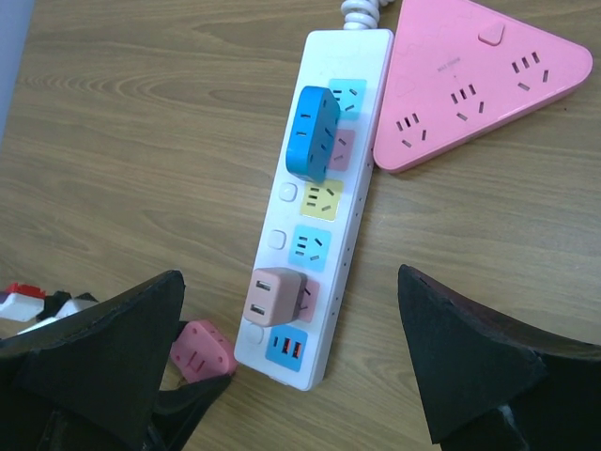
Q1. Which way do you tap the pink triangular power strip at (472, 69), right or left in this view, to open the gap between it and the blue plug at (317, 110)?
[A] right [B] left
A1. [A] right

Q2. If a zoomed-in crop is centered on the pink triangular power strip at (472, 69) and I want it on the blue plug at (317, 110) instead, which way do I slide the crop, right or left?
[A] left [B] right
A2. [A] left

